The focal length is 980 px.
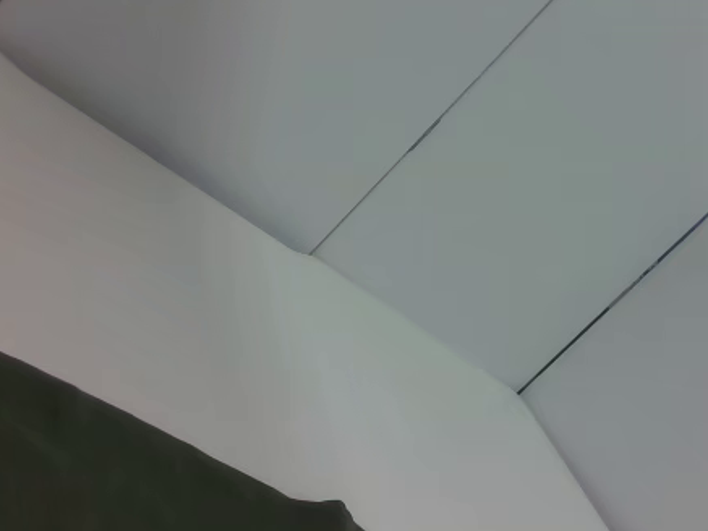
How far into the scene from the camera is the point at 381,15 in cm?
92.4

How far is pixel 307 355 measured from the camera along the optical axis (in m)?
0.830

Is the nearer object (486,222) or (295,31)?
(295,31)

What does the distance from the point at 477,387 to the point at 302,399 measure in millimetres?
446

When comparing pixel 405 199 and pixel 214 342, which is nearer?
pixel 214 342

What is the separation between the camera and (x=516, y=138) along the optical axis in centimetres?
105.5

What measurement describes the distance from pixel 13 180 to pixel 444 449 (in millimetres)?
450

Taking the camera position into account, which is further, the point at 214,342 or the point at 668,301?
the point at 668,301

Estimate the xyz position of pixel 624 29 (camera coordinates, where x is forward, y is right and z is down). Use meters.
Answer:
(1.021, 0.282, -0.247)

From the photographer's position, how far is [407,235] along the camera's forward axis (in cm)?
108.4

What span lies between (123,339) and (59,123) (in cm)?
27.2

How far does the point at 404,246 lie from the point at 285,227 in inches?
5.70

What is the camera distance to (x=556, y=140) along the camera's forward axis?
42.26 inches

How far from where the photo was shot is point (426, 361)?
1081 mm

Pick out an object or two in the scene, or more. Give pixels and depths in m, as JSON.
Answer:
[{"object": "shirt", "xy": [83, 501], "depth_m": 0.464}]

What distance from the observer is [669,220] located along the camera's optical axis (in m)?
1.201

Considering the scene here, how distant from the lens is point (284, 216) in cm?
101.6

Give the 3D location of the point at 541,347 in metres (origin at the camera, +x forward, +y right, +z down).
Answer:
(1.260, 0.241, 0.105)
